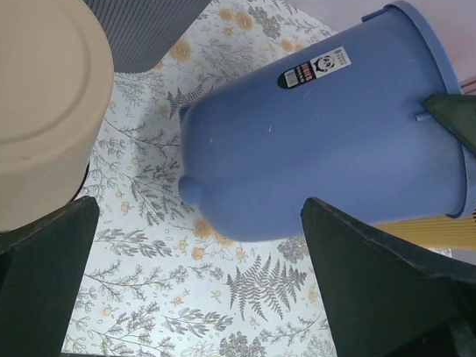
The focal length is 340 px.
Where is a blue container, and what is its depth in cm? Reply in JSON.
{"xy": [319, 138], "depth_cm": 31.4}
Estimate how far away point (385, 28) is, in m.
0.31
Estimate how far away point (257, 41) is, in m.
0.67
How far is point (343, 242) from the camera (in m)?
0.11
